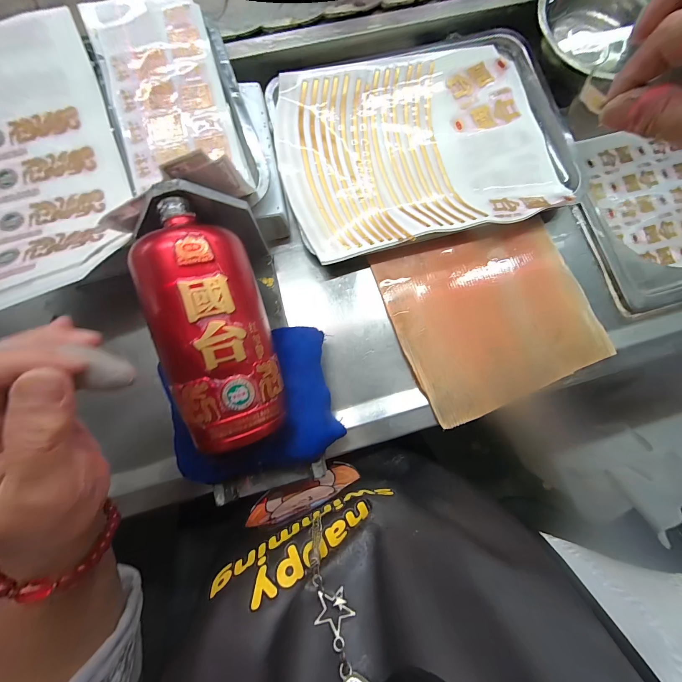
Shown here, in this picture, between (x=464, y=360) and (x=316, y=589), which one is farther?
(x=464, y=360)

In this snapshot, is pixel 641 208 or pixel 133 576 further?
pixel 641 208

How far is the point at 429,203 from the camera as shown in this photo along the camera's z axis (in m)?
0.353

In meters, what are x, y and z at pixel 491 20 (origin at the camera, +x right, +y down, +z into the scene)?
(0.197, -0.420, 0.389)

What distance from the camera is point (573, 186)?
1.157 ft

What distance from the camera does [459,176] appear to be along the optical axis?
0.365 metres

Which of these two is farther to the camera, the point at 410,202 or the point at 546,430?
the point at 546,430

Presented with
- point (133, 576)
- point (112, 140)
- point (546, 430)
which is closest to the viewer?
point (133, 576)

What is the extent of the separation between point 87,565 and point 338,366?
23.9 centimetres

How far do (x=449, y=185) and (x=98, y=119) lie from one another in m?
0.396

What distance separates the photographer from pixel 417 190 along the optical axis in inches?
14.16

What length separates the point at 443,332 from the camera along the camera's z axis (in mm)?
340

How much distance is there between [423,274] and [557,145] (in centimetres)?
23.9

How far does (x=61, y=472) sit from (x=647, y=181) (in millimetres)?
850

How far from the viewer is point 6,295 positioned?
0.253m

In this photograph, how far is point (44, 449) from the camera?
0.428ft

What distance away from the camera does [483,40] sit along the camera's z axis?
15.36 inches

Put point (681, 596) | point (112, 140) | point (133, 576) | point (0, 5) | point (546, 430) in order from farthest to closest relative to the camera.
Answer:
point (546, 430) > point (0, 5) > point (112, 140) > point (133, 576) > point (681, 596)

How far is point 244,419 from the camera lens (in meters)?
0.213

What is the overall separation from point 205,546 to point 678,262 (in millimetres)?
869

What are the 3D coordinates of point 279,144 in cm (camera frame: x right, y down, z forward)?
(-7.1, -22.7, 34.2)

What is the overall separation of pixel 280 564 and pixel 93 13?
0.564 metres

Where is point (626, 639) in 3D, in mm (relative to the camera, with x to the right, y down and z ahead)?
(138, 144, 143)
